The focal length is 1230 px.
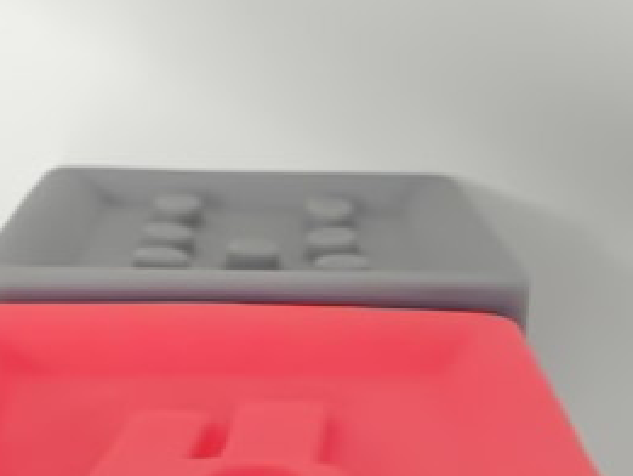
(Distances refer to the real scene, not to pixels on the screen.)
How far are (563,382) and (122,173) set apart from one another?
0.068m

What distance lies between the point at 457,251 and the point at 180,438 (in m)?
0.050

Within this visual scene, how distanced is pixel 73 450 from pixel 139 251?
3.7 centimetres

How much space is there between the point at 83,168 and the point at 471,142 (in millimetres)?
52

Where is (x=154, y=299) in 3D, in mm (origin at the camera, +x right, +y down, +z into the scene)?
(-15, 6, 112)

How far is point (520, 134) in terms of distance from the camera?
0.546 ft

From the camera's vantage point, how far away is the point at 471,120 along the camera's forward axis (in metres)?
0.166

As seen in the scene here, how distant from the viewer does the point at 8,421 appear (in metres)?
0.093

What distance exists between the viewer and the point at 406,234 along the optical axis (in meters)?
0.139

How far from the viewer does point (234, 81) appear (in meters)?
0.163

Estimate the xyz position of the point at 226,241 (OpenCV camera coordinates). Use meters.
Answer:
(-0.010, 0.000, 0.136)

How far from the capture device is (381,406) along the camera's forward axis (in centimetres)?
10.0

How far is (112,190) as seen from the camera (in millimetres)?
158

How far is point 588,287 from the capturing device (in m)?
0.172

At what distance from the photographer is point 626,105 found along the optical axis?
0.546ft

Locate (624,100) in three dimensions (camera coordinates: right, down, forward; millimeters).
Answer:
(40, -18, 166)
